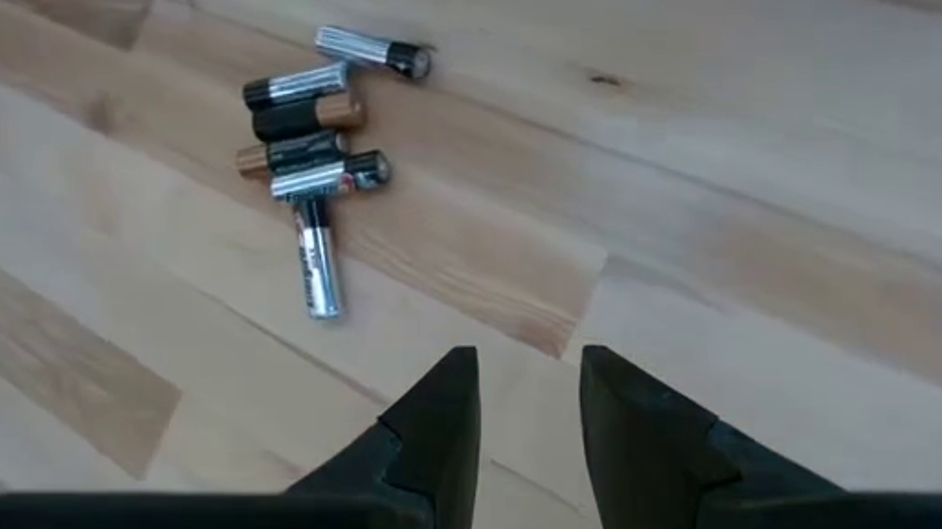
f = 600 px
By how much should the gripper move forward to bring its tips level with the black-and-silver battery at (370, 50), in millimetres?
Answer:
163 millimetres ahead.
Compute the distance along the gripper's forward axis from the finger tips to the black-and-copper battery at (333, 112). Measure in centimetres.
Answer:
Estimated 15.6 centimetres.
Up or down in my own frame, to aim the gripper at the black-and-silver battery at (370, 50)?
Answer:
You'd move up.
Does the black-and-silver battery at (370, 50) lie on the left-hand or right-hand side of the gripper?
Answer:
Going by the photo, left.
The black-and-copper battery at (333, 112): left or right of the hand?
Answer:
Left, judging by the image.
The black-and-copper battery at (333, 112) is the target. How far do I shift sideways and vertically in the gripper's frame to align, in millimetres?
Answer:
It's 67 millimetres left and 32 millimetres up in the gripper's frame.
